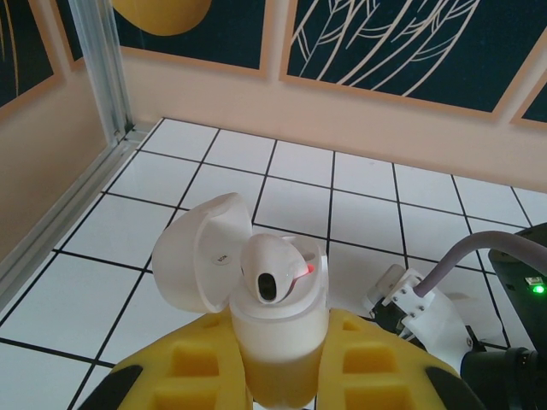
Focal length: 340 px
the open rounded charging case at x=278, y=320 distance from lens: 2.6 inches
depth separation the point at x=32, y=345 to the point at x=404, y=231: 6.1 inches
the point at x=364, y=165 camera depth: 21.8 inches
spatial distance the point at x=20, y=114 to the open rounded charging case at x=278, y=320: 18.2 inches
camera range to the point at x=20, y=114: 15.5 inches
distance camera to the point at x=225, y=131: 22.7 inches
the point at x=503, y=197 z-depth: 21.0 inches
